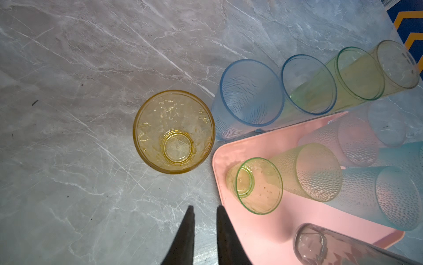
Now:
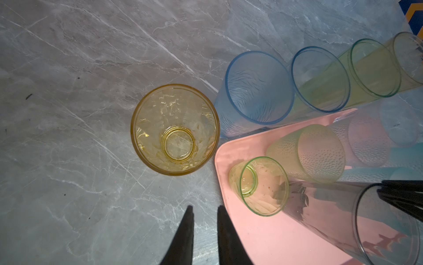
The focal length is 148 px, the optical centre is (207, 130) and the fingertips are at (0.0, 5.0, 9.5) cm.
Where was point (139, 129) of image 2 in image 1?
[142, 132]
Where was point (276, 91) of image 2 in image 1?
[268, 95]
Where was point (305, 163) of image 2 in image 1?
[297, 164]
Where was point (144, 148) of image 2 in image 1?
[146, 150]
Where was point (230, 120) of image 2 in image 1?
[225, 123]
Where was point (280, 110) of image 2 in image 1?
[272, 113]
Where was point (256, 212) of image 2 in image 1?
[252, 211]
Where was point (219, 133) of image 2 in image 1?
[215, 135]
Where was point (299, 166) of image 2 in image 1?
[292, 167]
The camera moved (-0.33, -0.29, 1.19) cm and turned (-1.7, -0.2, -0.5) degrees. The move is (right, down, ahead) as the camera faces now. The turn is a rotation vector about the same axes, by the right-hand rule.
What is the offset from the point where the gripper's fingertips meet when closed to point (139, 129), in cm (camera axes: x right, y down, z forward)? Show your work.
Same point in image 1: (142, 132)
Lens distortion: small
Corrected for the turn = (142, 132) rotated by (1.7, 0.2, 0.5) degrees = (143, 127)
Shift in x = 143 - 139 = 4 px, too small to triangulate
Depth by eye: about 14.1 cm
Right of the camera = (x - centre x) * depth / focal length = (139 - 207) * 14.1 / 148 = -6.5 cm
Down from the camera = (y - centre y) * depth / focal length = (129 - 130) * 14.1 / 148 = -0.1 cm
From the fingertips = (right, down, depth) - fingertips = (-6.5, -0.1, 14.1) - (0.0, 5.0, 9.5) = (-6.5, -5.1, 4.6) cm
Would the fingertips close on that exact spot? no
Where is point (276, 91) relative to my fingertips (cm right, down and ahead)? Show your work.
Same point in image 1: (268, 95)
Lens distortion: small
Corrected for the turn = (268, 95) rotated by (1.7, 0.2, 0.5) degrees = (269, 91)
Shift in x = 269 - 276 = -7 px, too small to triangulate
Depth by eye: about 19.1 cm
Right of the camera: about 8.9 cm
Down from the camera: about -4.7 cm
From the fingertips = (right, down, depth) - fingertips = (8.9, -4.7, 19.1) - (0.0, 5.0, 9.5) = (8.9, -9.7, 9.6) cm
Would the fingertips close on that exact spot? no
